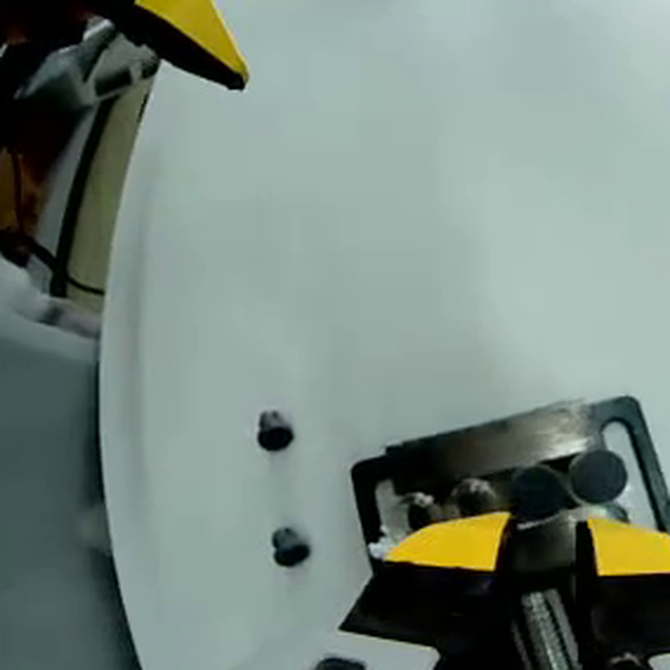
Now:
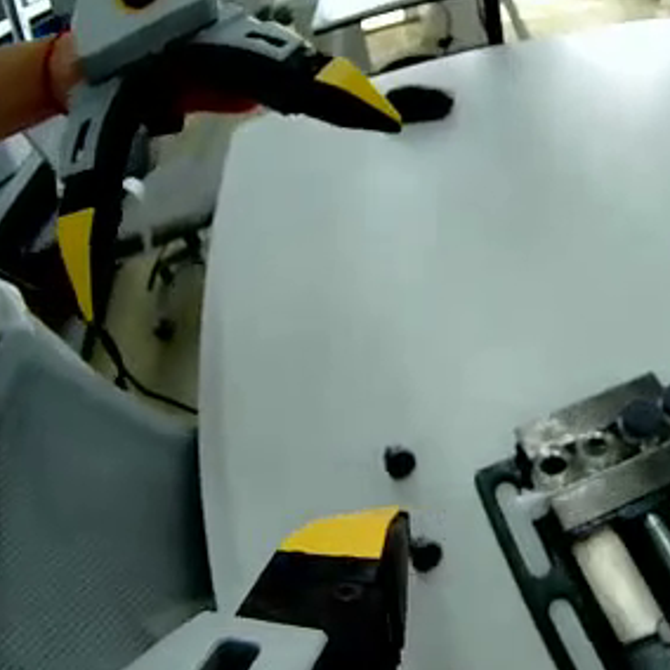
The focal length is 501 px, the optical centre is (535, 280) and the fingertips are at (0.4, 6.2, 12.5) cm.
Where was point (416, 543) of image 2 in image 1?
[283, 535]
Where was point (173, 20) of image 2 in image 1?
out of view
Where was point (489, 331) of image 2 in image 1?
[413, 275]
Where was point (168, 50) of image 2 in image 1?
out of view
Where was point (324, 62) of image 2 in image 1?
out of view
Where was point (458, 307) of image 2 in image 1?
[384, 233]
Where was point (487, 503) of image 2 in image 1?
[361, 499]
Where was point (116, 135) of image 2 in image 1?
out of view
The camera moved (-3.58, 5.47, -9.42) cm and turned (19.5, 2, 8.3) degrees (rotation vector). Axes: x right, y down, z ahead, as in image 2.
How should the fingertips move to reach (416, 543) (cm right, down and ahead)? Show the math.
Match in image 1: (283, 535)
Lens distortion: too large to triangulate
Depth ~ 22.5 cm
Right of the camera ~ -6.1 cm
Down from the camera ~ 13.4 cm
From the fingertips = (right, down, depth) - fingertips = (-6.1, 13.4, 22.5) - (0.4, 6.2, 12.5) = (-6.5, 7.2, 10.0) cm
Is that point where the fingertips would close? no
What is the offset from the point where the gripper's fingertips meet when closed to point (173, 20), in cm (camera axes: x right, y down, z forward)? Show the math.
Match in image 1: out of view, so can't triangulate
Depth ~ 16.9 cm
Right of the camera ~ -17.4 cm
Down from the camera ~ -12.5 cm
From the fingertips = (right, down, depth) - fingertips = (-17.4, -12.5, 16.9) - (0.4, 6.2, 12.5) = (-17.8, -18.7, 4.4) cm
Is that point where the fingertips would close? no
